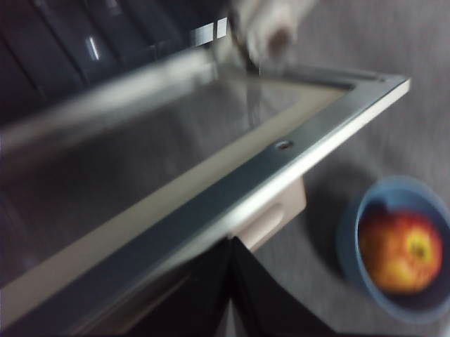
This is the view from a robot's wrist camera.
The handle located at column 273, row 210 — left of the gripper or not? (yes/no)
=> no
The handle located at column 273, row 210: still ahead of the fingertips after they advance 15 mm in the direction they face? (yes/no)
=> yes
